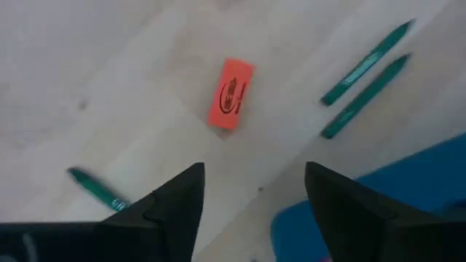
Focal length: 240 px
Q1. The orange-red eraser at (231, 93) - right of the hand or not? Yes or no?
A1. no

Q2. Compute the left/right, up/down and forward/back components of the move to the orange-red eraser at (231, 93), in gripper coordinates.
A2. 0.5in to the left, 1.0in up and 2.6in forward

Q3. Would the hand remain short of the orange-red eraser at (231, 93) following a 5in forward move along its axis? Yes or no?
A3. no

